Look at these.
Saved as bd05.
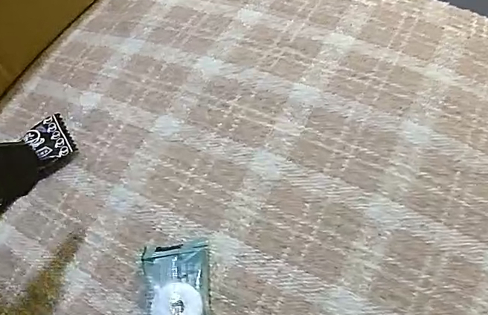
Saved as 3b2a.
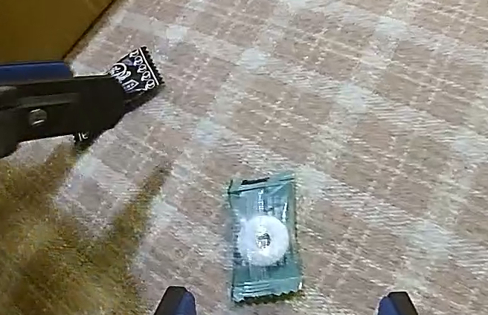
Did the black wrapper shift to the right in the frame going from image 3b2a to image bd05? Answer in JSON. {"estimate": "no"}
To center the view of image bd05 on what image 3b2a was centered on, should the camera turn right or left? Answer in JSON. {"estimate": "left"}
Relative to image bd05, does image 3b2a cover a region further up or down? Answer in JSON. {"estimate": "down"}
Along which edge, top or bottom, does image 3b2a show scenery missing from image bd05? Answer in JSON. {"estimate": "bottom"}
